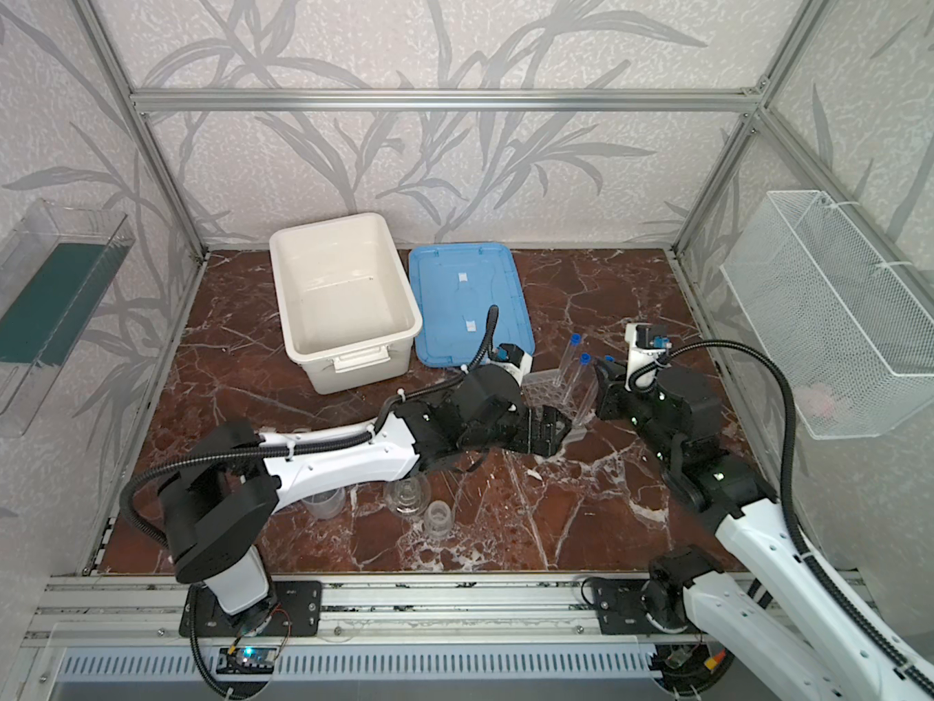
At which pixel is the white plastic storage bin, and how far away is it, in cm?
(347, 310), 111.4 cm
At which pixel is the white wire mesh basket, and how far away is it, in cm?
(852, 343), 64.5 cm
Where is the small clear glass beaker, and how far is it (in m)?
(438, 527), 0.824 m
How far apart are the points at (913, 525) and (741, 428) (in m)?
0.27
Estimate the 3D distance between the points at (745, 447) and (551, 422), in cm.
47.9
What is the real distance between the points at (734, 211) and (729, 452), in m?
0.70
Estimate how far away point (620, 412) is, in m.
0.70
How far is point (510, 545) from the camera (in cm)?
81.3
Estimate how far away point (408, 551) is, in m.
0.81
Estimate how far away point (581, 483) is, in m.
0.88
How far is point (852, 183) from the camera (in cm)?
80.1
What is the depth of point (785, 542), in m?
0.50
